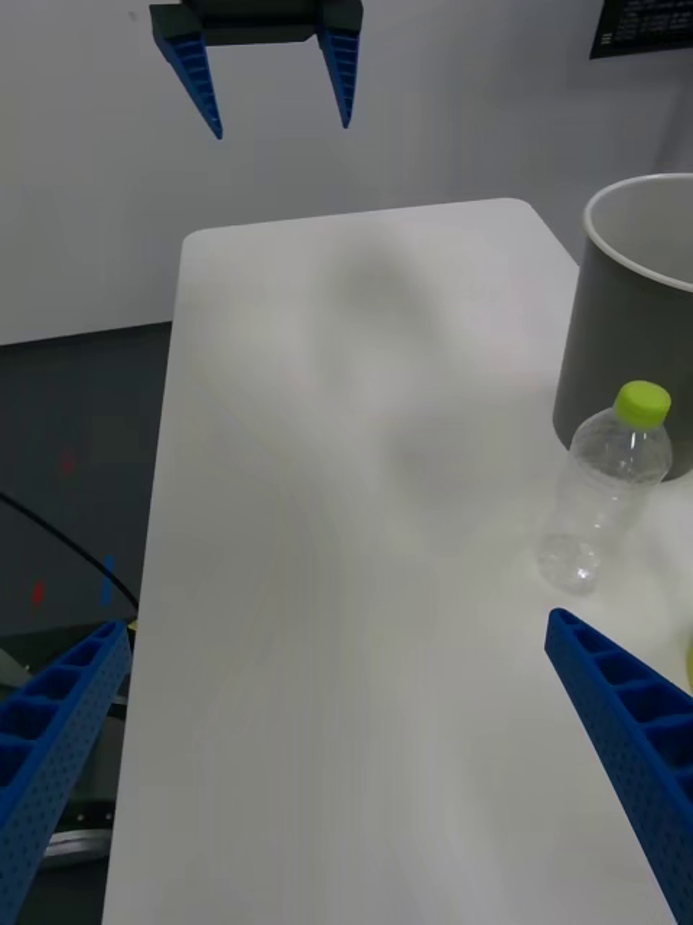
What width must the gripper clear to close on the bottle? Around 6.1 centimeters
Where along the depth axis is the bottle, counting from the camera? Around 38.6 centimeters
